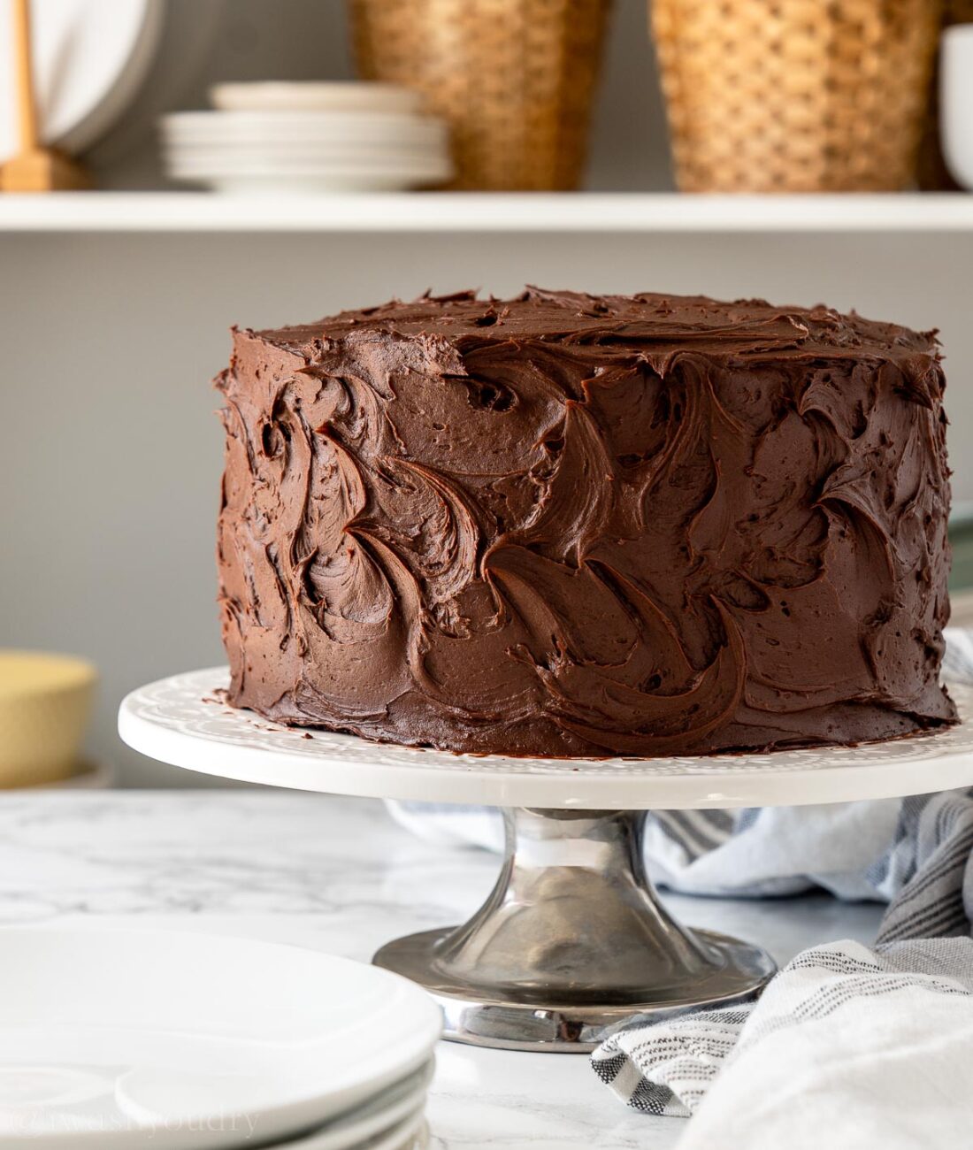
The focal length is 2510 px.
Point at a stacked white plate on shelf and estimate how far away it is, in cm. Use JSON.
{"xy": [309, 139], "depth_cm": 134.6}
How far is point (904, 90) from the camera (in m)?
1.354
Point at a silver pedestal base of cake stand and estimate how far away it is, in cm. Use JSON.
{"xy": [570, 942], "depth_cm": 93.8}
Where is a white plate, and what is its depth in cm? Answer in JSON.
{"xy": [301, 127], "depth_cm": 134.2}
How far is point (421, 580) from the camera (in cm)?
90.1
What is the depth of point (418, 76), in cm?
138.9
